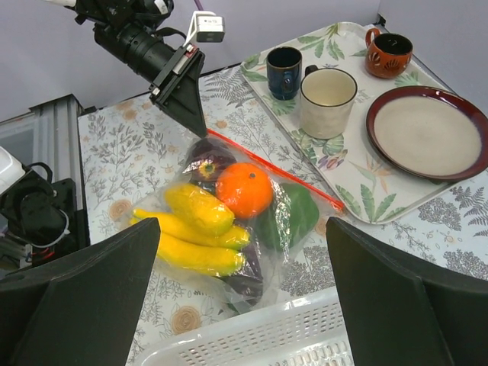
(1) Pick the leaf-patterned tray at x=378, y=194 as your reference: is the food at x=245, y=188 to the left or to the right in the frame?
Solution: Left
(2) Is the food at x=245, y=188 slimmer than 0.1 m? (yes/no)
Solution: Yes
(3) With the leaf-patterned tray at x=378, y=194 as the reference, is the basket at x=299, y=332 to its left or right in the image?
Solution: Left
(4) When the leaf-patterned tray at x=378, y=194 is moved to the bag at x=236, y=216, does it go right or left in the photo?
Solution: Left
